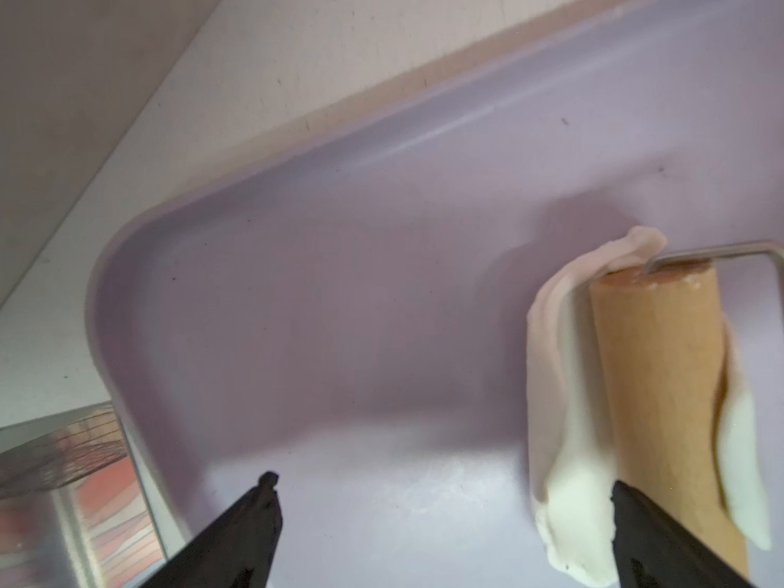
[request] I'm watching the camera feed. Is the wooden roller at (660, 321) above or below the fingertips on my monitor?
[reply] above
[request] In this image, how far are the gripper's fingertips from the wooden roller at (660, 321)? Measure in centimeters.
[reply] around 7.4 cm
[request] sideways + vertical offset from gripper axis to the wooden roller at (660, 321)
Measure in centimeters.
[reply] 5.7 cm to the right, 4.4 cm up
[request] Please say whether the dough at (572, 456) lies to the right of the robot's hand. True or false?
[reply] true
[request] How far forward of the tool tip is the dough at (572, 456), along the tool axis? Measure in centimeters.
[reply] around 2.5 cm
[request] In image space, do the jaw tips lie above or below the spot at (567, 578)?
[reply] above
